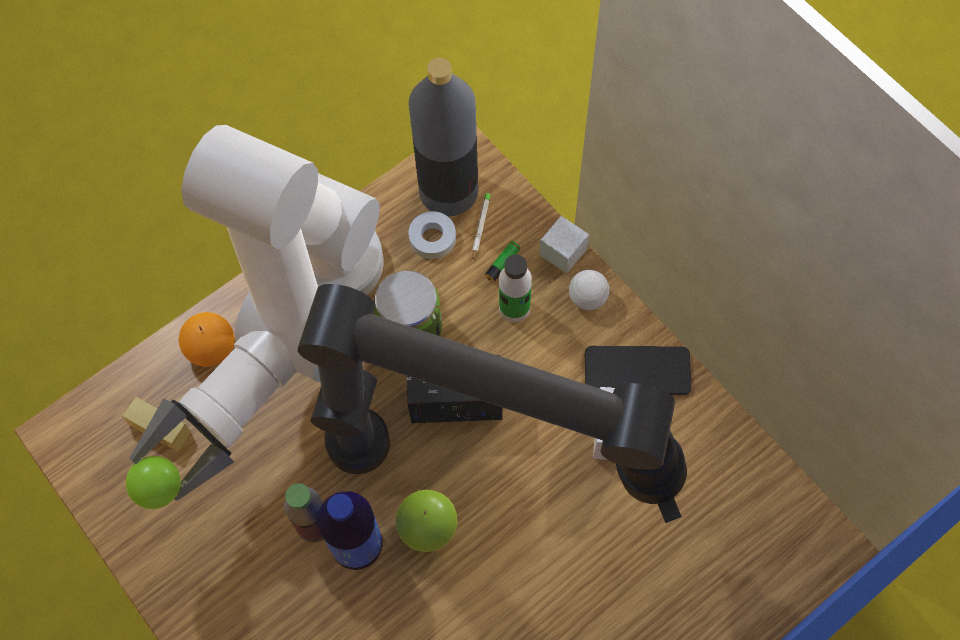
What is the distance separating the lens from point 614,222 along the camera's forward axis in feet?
7.971

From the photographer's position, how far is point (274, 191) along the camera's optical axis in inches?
53.41

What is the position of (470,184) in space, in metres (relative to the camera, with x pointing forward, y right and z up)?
(1.783, -0.014, 0.193)

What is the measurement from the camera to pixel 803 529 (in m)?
1.644

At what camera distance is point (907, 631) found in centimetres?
239.5

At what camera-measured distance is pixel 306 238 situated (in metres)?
1.578

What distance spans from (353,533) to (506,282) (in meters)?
0.396

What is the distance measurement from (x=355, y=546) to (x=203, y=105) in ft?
5.407

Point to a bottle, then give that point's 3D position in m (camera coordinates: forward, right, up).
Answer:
(515, 289), at (1.673, 0.047, 0.041)

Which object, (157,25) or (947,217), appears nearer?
(947,217)

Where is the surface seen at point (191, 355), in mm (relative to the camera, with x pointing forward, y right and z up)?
(1700, -392, -48)

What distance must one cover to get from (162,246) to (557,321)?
1281mm

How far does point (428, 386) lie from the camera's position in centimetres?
164.6

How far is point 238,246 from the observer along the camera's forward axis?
1.444 meters

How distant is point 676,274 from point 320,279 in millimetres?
827

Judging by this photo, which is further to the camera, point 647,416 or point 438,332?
point 438,332

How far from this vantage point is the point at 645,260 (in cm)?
241.8

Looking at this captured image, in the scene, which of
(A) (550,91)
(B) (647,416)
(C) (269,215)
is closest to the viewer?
(B) (647,416)
